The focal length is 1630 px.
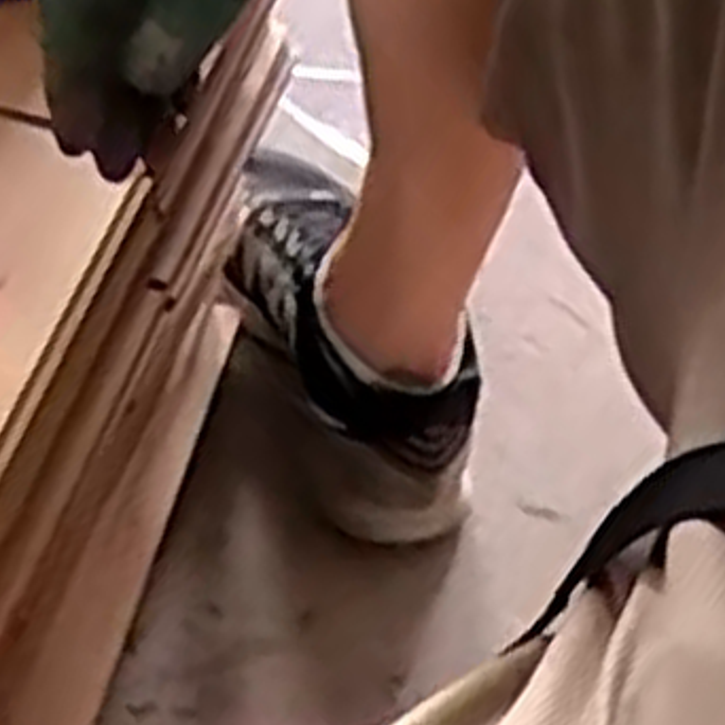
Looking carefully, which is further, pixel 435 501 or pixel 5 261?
pixel 435 501

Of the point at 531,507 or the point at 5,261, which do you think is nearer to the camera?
the point at 5,261

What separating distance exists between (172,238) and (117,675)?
0.26 meters

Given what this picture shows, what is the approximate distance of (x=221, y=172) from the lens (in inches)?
28.95

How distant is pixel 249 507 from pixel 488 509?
0.14m

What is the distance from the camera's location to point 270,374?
3.130 feet

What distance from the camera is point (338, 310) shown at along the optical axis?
34.28 inches

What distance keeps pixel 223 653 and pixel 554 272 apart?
328 mm

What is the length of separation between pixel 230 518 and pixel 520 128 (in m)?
0.31

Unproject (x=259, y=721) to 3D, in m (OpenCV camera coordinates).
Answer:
(-0.054, 0.192, 0.855)

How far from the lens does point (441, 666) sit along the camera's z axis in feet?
2.95

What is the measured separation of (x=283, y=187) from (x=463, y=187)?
229mm

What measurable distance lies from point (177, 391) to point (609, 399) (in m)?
0.32

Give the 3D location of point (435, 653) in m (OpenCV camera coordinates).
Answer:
(0.041, 0.161, 0.894)

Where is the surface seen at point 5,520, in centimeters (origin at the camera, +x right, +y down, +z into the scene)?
(-12.6, 5.6, 56.7)

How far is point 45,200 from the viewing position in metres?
0.63

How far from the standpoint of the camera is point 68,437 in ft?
2.02

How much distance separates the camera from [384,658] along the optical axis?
88.1 cm

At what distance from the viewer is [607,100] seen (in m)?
0.63

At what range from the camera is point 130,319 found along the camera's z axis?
2.149 ft
